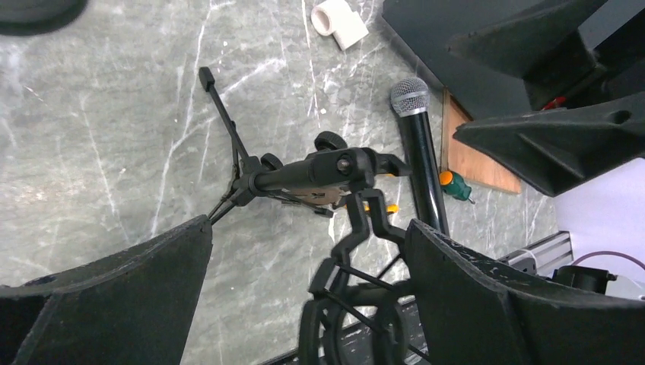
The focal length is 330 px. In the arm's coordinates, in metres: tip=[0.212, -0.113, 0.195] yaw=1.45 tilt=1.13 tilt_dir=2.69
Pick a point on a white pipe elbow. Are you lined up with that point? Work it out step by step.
White pipe elbow: pixel (337, 20)
Where the gripper would land if lowered vertically: (201, 225)
Gap right in the image: about 0.128 m
Gap up in the image: about 0.235 m
Image right, in the arm's axes = (cos(yaw), sin(yaw)) = (cos(1.45), sin(1.45)) = (0.121, 0.993)
Image up, in the arm's axes = (-sin(yaw), cos(yaw)) = (-0.993, 0.121)
Move = gap right * image right + gap up * image up = 0.128 * (0.121, 0.993) + 0.235 * (-0.993, 0.121) = (-0.218, 0.156) m
Target = tip + move = (0.212, -0.113) + (-0.218, 0.156) = (-0.006, 0.043) m
Length of the move = sqrt((-0.218)^2 + 0.156^2) = 0.268 m
Lined up (within 0.02 m)? 0.268 >= 0.02, so no
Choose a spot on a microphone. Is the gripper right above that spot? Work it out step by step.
Microphone: pixel (411, 93)
Where the gripper would land if lowered vertically: (201, 225)
Gap right in the image: about 0.236 m
Gap up in the image: about 0.171 m
Image right, in the arm's axes = (cos(yaw), sin(yaw)) = (cos(1.45), sin(1.45)) = (0.121, 0.993)
Image up, in the arm's axes = (-sin(yaw), cos(yaw)) = (-0.993, 0.121)
Move = gap right * image right + gap up * image up = 0.236 * (0.121, 0.993) + 0.171 * (-0.993, 0.121) = (-0.141, 0.255) m
Target = tip + move = (0.212, -0.113) + (-0.141, 0.255) = (0.071, 0.142) m
Length of the move = sqrt((-0.141)^2 + 0.255^2) = 0.291 m
Lined up (within 0.02 m)? 0.291 >= 0.02, so no
